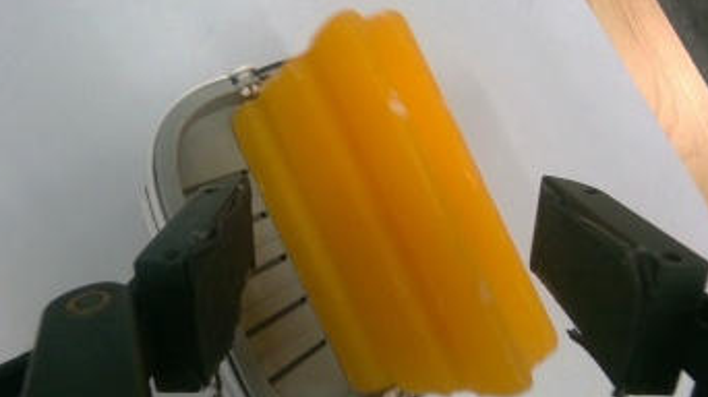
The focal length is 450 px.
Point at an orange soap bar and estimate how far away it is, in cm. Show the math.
Pixel: (421, 292)
Endpoints: (307, 52), (466, 389)
Apparent span = √((466 − 307)² + (389 − 52)²) = 373 px
True span ≈ 10.2 cm
Depth = focal length × true span ÷ apparent span = 450 × 10.2 ÷ 373 = 12.3 cm
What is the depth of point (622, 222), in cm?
7.7
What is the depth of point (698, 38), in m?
1.067
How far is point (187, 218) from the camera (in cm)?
8.2
